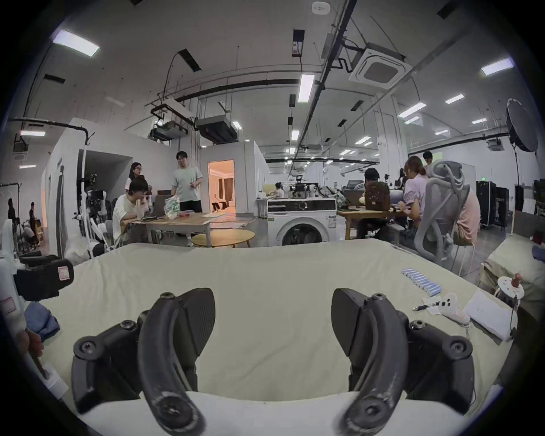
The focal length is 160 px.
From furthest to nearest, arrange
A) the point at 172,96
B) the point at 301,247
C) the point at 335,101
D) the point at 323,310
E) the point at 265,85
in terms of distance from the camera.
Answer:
the point at 335,101
the point at 265,85
the point at 172,96
the point at 301,247
the point at 323,310

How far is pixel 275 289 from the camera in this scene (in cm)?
52.5

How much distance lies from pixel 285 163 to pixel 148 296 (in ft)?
25.51

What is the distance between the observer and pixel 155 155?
14.260ft

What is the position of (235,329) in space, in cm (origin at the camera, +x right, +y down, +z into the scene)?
(-9.3, 27.6, 33.4)

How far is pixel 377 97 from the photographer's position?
4363 millimetres

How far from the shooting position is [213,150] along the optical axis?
5.97m

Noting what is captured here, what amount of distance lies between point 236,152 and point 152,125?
3518mm

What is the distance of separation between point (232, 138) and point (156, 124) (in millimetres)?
2931

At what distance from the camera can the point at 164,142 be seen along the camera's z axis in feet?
16.30

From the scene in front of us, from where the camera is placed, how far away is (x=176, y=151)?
5.24 meters

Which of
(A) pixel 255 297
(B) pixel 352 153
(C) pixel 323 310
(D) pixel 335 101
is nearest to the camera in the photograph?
(C) pixel 323 310

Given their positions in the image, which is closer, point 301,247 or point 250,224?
point 301,247

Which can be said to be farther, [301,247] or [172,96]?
[172,96]

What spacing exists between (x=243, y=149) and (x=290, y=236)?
18.213 feet

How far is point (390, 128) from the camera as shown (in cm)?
463.6

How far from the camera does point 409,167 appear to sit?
1052 mm

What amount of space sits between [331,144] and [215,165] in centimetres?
576.8

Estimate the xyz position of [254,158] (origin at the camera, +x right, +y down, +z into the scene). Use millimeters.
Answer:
(-703, -2349, 6048)

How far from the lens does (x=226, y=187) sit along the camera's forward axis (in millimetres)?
6455

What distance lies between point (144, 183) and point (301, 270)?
182.4 cm

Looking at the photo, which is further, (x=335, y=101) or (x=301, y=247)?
(x=335, y=101)

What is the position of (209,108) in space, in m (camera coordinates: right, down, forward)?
(-2.639, -4.586, 5.387)
